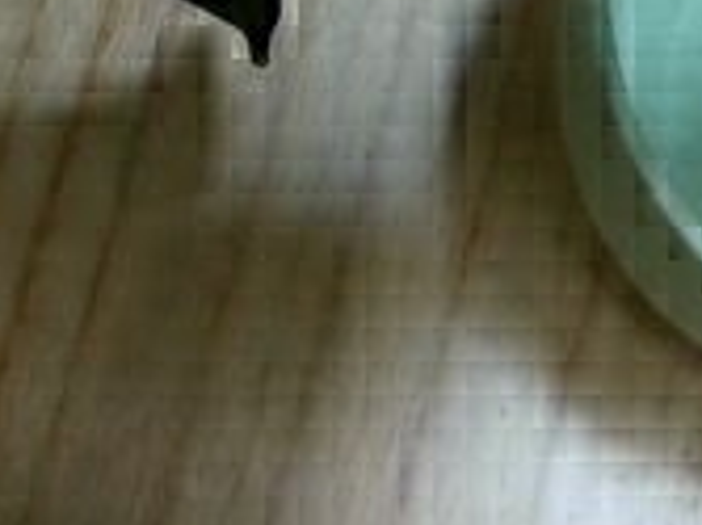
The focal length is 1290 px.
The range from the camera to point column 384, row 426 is 20.3 centimeters.
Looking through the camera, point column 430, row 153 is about 21.1 centimeters away.
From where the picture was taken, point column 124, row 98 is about 21.0 centimeters away.
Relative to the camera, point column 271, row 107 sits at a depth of 21.1 centimeters.
